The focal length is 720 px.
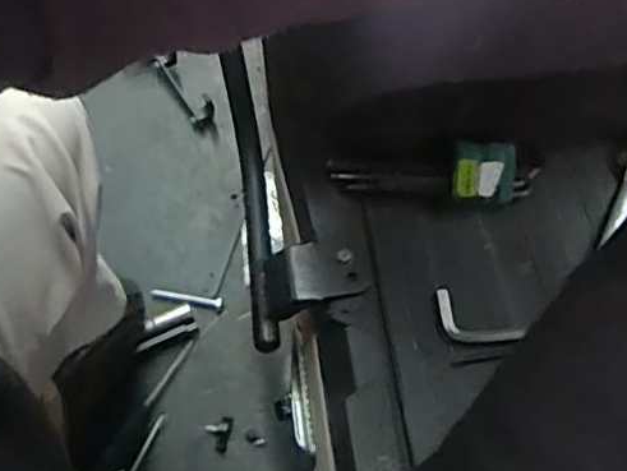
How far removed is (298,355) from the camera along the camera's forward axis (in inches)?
25.66

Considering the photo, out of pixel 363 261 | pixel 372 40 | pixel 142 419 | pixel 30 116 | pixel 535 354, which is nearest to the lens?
pixel 535 354

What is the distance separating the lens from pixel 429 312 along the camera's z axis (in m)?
0.582

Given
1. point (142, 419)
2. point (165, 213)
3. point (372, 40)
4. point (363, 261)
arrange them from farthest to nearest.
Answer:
point (165, 213)
point (142, 419)
point (363, 261)
point (372, 40)

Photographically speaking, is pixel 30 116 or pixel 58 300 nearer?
pixel 30 116

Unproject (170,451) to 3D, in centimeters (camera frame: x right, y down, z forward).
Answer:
(-16.5, 24.3, 87.6)

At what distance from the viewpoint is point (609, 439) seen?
29.0 cm

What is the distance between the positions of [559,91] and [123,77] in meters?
0.696

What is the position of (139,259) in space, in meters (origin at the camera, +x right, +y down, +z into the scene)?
(-0.226, 0.029, 0.954)

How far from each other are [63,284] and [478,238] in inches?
12.85

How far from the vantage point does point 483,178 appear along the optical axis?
1.949 ft

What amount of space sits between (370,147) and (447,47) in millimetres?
121

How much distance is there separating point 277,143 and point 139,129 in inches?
18.99

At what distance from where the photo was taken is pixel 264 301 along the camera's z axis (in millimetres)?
610

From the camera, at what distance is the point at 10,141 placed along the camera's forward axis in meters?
0.487

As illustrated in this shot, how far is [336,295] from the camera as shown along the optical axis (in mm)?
591

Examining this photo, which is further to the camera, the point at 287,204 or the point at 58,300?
the point at 287,204

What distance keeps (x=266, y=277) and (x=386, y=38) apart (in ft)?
0.726

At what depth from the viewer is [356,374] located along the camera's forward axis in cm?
56.7

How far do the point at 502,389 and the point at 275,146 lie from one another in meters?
0.336

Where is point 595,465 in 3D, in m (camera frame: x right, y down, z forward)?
(0.105, 0.084, 0.288)

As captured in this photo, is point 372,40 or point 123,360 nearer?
point 372,40

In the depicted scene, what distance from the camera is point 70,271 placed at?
55.0cm
